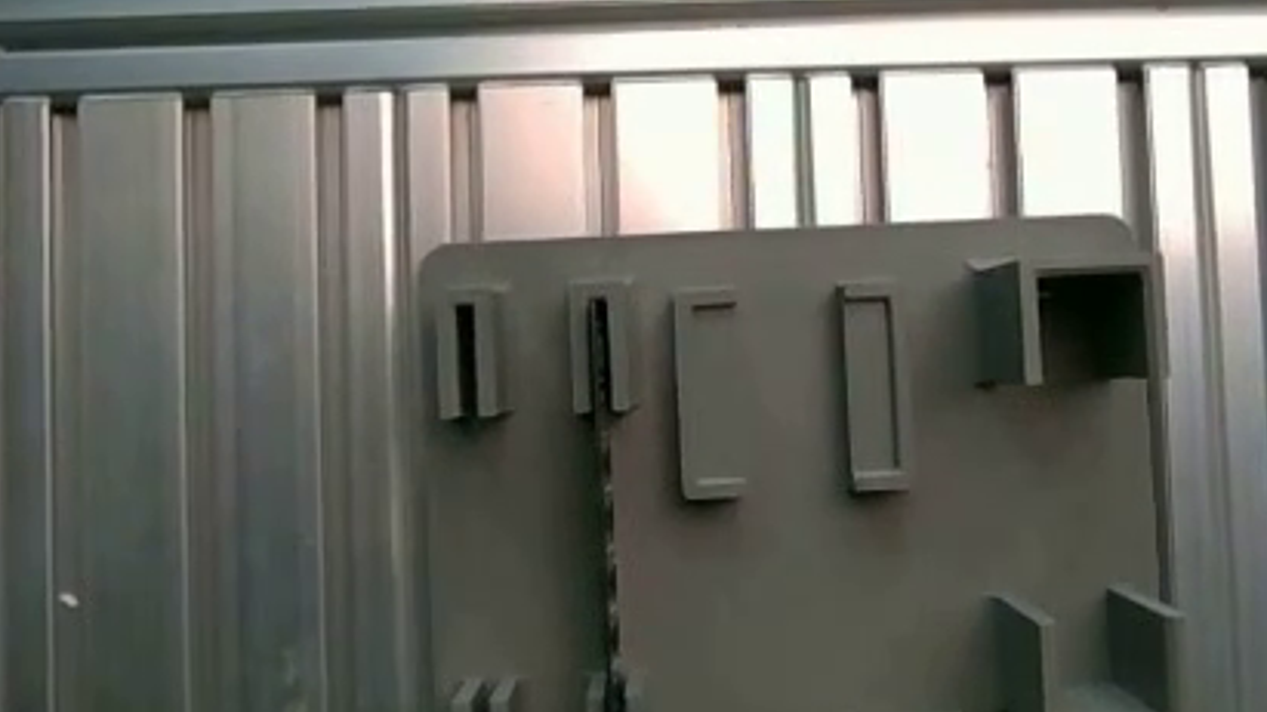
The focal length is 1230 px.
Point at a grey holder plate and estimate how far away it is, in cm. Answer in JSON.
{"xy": [886, 513], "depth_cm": 34.9}
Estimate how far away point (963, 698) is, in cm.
34.6
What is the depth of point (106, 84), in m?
0.360
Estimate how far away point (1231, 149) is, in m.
0.361
